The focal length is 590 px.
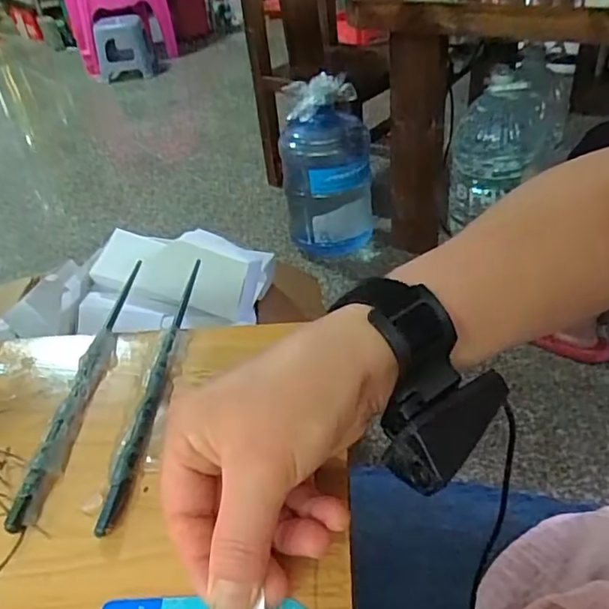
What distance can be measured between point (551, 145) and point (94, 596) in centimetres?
184.6

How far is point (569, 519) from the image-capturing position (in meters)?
0.475

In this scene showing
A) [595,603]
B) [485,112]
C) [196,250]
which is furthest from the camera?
[485,112]

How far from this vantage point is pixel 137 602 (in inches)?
10.05

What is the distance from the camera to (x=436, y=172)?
1717mm

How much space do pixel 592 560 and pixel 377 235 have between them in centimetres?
145.1

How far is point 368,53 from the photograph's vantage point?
221.0cm

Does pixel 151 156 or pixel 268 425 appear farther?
pixel 151 156

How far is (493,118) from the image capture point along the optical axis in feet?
5.197

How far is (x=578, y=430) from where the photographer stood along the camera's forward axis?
120.4cm

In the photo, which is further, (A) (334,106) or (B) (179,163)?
(B) (179,163)

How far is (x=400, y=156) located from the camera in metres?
1.606

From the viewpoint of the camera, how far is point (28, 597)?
0.263 meters

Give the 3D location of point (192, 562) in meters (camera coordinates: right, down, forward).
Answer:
(-0.046, 0.106, 0.242)

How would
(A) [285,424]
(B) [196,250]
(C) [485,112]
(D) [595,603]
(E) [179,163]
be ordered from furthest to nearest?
(E) [179,163], (C) [485,112], (B) [196,250], (D) [595,603], (A) [285,424]

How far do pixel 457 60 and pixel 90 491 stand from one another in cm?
151.2

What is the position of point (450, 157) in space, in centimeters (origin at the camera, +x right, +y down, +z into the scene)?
(41.7, -42.1, 168.1)

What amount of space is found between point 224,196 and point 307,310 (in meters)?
1.204

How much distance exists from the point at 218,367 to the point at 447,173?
1.493 meters

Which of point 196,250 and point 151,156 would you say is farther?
point 151,156

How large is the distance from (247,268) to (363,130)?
92.8cm

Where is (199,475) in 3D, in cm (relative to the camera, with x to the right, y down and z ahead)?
(-4.5, 7.4, 25.3)

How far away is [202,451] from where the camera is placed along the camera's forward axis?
25.1 centimetres
